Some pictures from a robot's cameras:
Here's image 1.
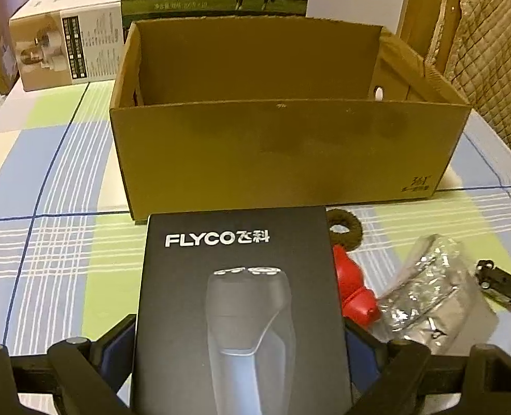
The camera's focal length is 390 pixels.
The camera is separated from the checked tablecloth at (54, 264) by 0.32m.
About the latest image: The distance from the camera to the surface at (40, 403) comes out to 0.22m.
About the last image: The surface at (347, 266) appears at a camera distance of 0.30m.
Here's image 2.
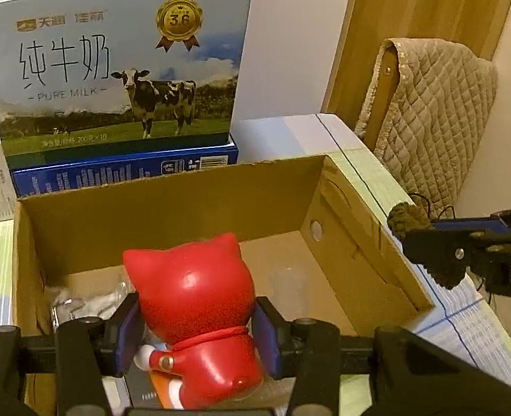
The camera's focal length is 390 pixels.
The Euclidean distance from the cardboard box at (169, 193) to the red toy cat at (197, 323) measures 0.26m.
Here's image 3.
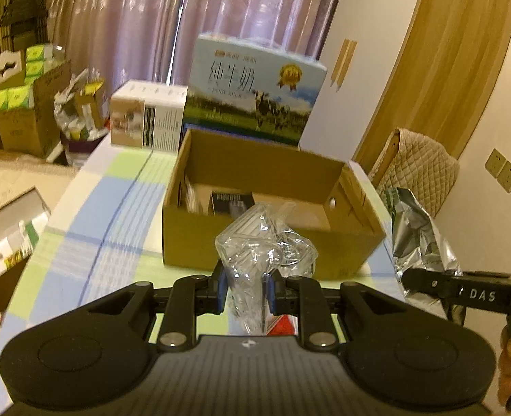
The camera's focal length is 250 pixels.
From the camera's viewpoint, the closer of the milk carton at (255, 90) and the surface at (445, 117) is the milk carton at (255, 90).
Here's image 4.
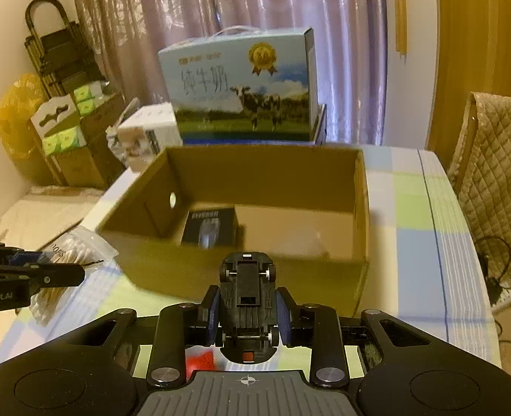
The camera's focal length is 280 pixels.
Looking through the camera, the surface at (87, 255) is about 0.19m away.
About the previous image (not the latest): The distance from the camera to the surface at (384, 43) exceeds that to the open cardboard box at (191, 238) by 0.33m.
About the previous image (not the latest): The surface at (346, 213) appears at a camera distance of 0.49m.
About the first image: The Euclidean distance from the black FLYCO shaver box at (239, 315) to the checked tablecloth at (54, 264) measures 0.27m.
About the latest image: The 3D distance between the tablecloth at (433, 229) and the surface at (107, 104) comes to 1.42m.
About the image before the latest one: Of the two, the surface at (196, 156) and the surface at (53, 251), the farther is the surface at (196, 156).
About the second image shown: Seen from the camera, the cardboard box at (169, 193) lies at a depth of 0.38m.
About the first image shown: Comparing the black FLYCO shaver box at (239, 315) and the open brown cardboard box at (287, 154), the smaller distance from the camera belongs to the black FLYCO shaver box.
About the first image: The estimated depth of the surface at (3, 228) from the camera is 0.35m.
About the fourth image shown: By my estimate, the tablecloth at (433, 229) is 0.42m from the camera.
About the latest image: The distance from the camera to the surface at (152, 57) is 1.49m.
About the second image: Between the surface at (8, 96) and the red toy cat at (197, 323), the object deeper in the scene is the surface at (8, 96).
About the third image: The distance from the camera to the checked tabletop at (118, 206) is 0.43m.
